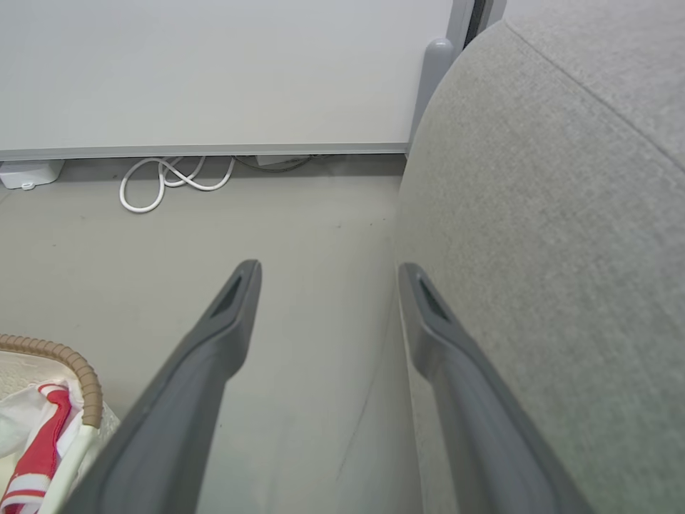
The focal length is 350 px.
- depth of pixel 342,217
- approximately 59.1 cm
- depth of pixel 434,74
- approximately 52.0 cm
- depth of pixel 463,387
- approximately 6.8 cm
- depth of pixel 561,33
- approximately 18.3 cm
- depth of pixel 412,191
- approximately 29.7 cm
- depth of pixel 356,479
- approximately 33.6 cm
